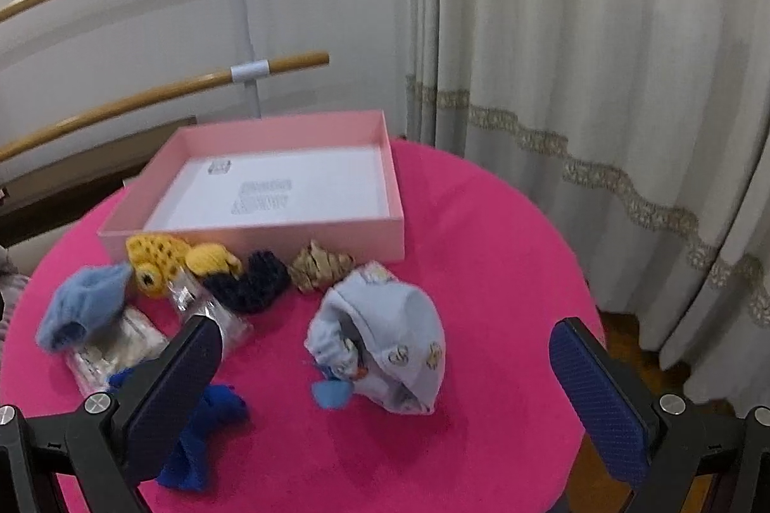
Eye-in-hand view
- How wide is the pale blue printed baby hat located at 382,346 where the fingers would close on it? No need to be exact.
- 8 cm
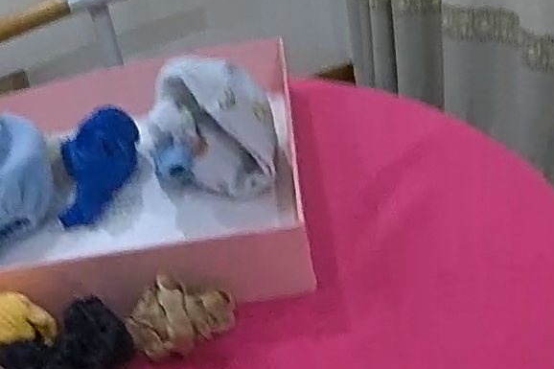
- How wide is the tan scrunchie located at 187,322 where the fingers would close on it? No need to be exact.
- 5 cm
